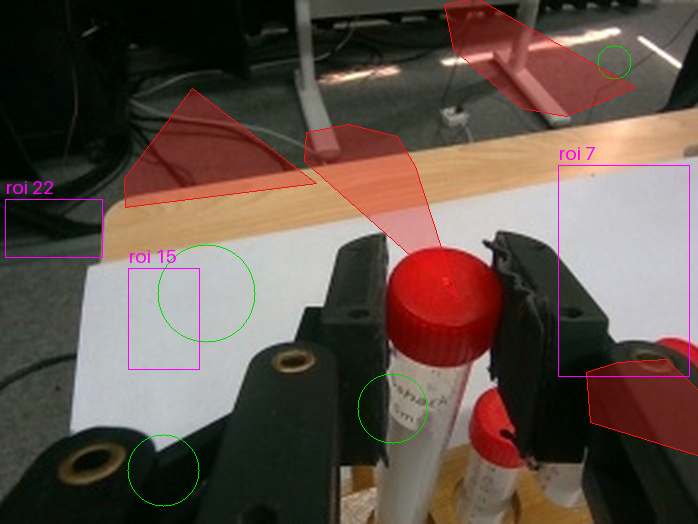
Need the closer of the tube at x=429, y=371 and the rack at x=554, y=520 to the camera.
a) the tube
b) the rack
a
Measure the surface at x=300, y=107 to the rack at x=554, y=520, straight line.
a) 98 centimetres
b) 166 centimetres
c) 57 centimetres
b
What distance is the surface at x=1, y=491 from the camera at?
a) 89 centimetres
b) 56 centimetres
a
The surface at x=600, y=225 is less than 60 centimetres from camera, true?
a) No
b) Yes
b
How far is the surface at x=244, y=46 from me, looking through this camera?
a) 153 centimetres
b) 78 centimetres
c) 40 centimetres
a
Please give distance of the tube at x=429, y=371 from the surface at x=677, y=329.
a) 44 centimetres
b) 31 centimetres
b
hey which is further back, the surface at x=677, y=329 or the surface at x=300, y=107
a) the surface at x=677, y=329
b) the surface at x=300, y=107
b
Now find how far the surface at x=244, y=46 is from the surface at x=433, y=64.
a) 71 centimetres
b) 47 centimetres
a
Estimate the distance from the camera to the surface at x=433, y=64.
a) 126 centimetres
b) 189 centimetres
b
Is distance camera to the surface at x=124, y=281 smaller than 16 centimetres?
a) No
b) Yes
a
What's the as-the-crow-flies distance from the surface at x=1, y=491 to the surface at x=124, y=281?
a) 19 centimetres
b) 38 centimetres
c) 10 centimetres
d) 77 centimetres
d
